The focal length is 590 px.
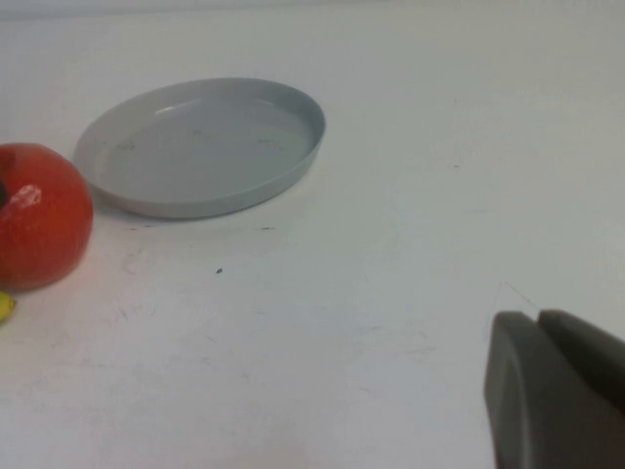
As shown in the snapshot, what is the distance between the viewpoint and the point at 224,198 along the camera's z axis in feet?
1.231

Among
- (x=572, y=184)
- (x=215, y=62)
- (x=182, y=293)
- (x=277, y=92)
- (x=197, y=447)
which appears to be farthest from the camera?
(x=215, y=62)

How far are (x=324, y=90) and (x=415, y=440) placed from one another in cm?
35.8

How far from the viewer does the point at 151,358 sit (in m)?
0.296

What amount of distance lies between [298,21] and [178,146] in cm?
29.8

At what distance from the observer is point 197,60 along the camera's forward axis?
60.4cm

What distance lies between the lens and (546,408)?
3.15 inches

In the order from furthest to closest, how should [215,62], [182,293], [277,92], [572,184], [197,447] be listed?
[215,62] > [277,92] > [572,184] > [182,293] > [197,447]

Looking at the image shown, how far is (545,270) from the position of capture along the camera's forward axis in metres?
0.329

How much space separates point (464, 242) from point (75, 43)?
52.0 cm

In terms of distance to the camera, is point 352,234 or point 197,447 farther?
point 352,234

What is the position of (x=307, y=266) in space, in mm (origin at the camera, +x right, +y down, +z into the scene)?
(-2, 11, 343)

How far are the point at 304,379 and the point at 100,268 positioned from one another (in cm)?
15.1

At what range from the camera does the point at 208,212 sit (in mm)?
379

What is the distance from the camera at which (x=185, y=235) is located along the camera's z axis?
0.373 metres

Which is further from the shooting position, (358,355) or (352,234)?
(352,234)

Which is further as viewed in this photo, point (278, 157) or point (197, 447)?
point (278, 157)

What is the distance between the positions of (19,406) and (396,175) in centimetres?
26.9

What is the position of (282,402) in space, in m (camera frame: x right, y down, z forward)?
(-0.013, 0.070, 0.270)

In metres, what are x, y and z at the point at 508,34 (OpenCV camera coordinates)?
(0.201, -0.216, 0.607)

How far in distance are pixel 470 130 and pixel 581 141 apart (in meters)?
0.079

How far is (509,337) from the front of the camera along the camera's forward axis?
0.107 m

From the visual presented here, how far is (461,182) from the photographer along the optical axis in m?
0.402
